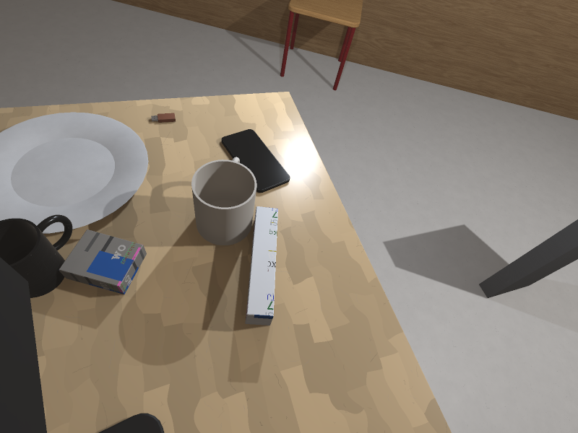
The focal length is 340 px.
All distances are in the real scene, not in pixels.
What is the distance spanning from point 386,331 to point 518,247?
1.71m

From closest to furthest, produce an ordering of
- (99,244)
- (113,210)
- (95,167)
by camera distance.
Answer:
(99,244) → (113,210) → (95,167)

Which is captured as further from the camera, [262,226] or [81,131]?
[81,131]

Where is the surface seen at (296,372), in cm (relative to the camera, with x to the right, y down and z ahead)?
(1.0, 20.8, 45.3)

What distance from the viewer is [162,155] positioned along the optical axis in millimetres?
628

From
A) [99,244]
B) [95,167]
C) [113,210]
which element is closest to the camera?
[99,244]

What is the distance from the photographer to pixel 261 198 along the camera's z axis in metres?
0.61

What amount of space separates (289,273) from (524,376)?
4.780 ft

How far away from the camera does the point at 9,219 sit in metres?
0.42

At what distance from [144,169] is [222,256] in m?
0.21

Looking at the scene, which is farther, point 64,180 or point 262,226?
point 64,180

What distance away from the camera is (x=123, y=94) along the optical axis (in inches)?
79.35

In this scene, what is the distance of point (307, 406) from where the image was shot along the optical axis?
0.43 metres

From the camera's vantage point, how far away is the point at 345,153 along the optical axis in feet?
6.66

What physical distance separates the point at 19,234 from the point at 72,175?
0.16 metres

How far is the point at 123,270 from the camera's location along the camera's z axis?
46.5 cm

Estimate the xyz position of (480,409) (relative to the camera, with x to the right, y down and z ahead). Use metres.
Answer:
(0.748, 0.753, 1.325)

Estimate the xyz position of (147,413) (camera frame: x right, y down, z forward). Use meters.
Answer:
(-0.164, 0.229, 0.394)

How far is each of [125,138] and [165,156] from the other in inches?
3.09

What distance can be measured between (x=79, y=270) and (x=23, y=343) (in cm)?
14.9

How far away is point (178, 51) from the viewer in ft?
7.69

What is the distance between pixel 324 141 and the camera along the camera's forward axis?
6.753 ft

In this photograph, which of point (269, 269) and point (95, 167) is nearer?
point (269, 269)
